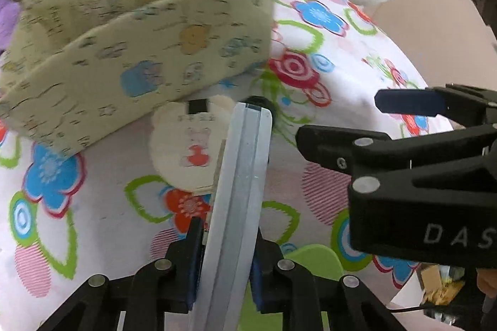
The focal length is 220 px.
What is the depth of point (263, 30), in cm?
13.6
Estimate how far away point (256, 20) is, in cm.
12.2
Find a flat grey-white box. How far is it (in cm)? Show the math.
Pixel: (236, 213)
Edges: (209, 226), (256, 236)
Apparent span = √((256 − 209)² + (236 − 226)²) = 48 px
Real span ≈ 1.9 cm
Distance = focal length × real span ÷ apparent span = 220 × 1.9 ÷ 48 = 8.7 cm
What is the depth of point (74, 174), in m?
0.160
